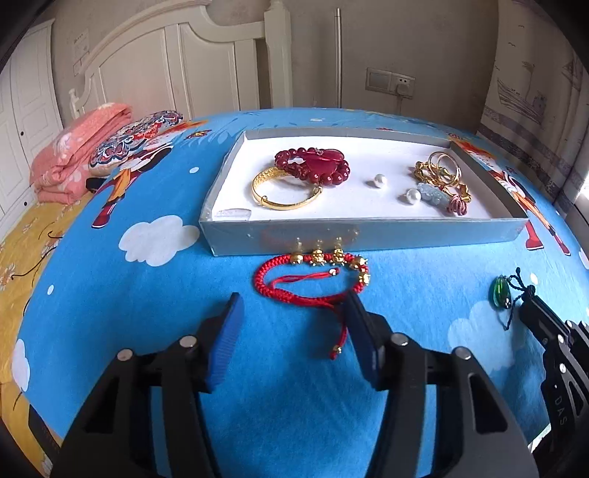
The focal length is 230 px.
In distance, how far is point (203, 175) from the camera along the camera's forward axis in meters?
0.241

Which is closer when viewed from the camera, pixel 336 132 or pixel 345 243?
pixel 345 243

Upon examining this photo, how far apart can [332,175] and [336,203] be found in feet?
0.101

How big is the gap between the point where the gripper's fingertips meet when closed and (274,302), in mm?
11

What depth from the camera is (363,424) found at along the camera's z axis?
0.080 metres

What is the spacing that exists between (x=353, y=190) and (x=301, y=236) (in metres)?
0.091

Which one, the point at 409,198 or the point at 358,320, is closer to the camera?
the point at 358,320

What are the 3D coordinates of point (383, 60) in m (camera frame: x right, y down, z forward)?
(0.307, -0.625, 0.548)

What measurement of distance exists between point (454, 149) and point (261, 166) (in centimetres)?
26.9

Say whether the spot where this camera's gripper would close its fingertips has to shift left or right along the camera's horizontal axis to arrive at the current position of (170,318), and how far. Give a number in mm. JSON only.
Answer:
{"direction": "left", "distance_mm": 77}

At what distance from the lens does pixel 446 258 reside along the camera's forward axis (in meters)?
0.147

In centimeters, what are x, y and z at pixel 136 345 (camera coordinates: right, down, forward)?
(-9.9, 6.6, 10.7)

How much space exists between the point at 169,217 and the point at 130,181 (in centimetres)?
14.8

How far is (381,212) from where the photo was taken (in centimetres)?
18.2

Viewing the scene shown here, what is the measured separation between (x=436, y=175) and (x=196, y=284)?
252mm

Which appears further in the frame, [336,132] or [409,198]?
[336,132]

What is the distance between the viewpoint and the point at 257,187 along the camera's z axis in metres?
0.205

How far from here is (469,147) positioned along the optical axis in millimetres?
334

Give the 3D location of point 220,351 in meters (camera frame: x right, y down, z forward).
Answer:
(-0.028, 0.042, 0.078)

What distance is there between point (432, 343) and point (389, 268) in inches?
2.34

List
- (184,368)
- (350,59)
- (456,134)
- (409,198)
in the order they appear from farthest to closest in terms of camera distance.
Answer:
(350,59)
(456,134)
(409,198)
(184,368)

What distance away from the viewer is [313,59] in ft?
1.985

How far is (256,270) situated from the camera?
148 mm

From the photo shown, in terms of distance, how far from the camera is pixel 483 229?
13.9 cm

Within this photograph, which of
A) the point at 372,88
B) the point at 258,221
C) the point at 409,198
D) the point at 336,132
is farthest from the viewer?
the point at 372,88

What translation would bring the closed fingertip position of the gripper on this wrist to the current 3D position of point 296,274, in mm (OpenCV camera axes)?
(2, -14, 14)

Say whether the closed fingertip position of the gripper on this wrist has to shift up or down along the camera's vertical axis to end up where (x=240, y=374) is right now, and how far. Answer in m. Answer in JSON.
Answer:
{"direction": "down", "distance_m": 0.034}
